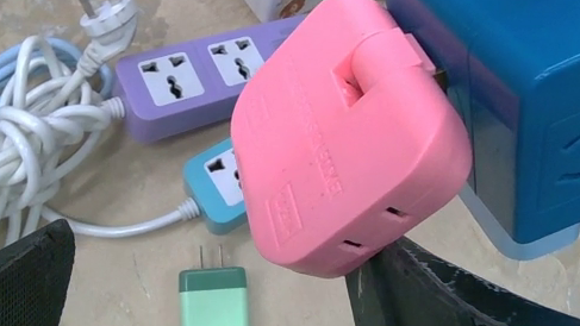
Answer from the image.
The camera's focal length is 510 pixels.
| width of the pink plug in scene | 5.4 centimeters |
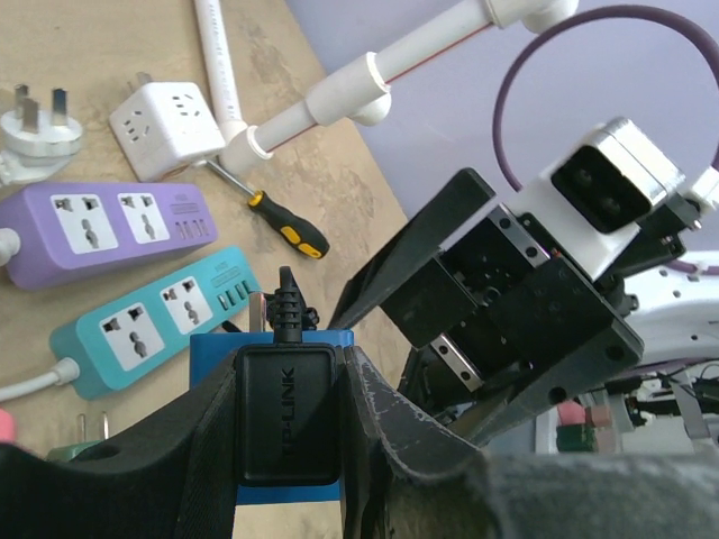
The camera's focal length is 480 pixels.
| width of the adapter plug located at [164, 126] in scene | 7.3 centimeters |
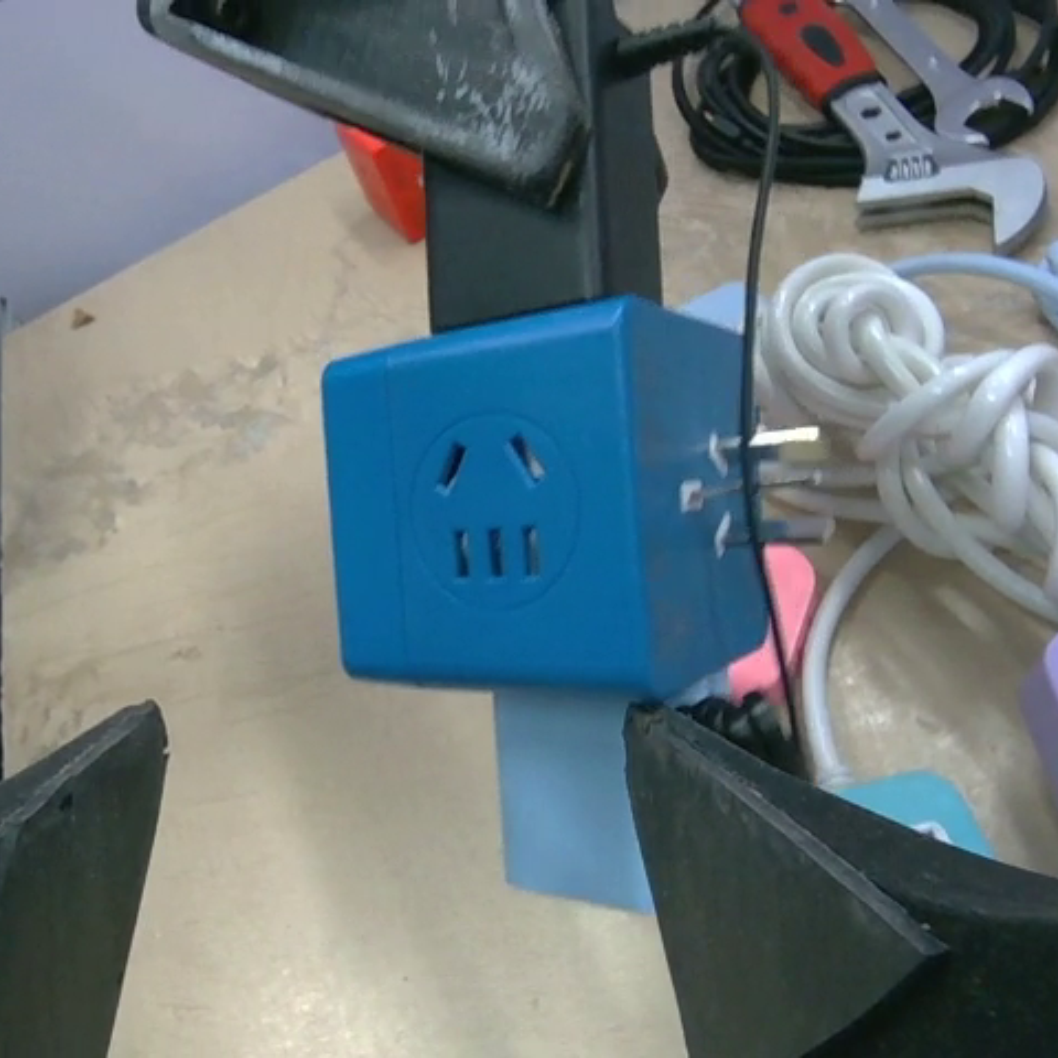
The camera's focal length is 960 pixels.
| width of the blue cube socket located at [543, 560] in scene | 6.7 centimeters |
